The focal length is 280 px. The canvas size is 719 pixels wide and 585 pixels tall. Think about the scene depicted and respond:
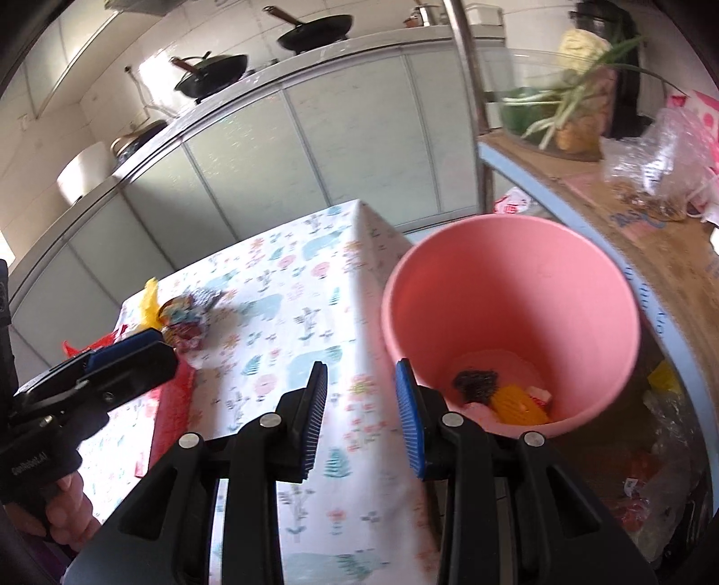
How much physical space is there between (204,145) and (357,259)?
853mm

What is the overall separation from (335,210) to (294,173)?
623mm

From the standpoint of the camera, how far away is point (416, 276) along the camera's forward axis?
0.857 ft

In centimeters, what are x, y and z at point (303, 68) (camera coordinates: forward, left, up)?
(61.0, 17.9, 68.8)

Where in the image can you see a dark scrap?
(474, 383)

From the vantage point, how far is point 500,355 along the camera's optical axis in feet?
1.158

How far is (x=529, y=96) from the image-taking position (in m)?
0.250

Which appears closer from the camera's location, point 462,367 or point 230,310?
point 230,310

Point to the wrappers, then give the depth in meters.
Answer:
(189, 315), 0.257 meters

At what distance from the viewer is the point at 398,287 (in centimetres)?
23.9

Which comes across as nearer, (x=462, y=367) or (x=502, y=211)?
(x=462, y=367)

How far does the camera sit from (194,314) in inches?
10.23

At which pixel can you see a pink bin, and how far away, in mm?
[512,315], 332 mm

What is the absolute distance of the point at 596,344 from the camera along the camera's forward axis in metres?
0.204

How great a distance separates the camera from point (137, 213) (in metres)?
0.843

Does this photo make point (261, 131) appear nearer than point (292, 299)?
No

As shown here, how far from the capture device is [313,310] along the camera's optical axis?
0.266m

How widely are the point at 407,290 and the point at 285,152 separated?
2.610ft

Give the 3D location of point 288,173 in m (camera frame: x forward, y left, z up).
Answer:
(0.870, 0.256, 0.424)

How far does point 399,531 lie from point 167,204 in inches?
47.11
